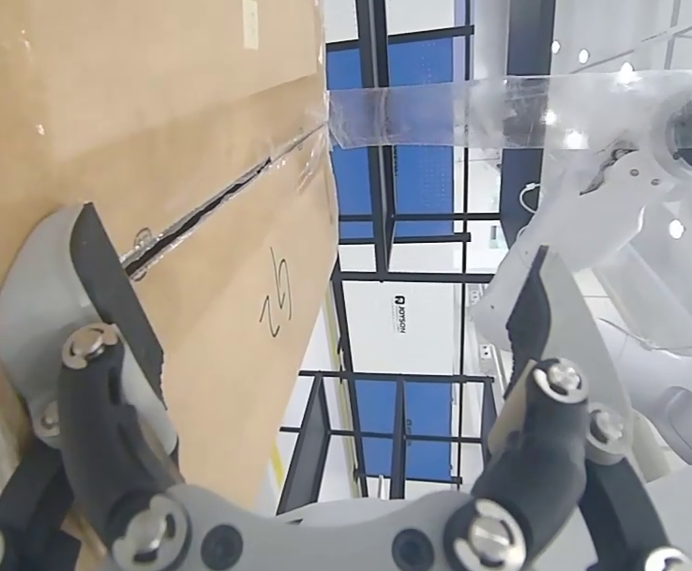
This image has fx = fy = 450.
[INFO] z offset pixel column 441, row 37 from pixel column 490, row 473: 2.52 m
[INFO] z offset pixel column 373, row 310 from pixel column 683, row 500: 3.13 m
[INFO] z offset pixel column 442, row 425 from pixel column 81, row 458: 3.18 m
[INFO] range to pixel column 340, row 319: 3.67 m
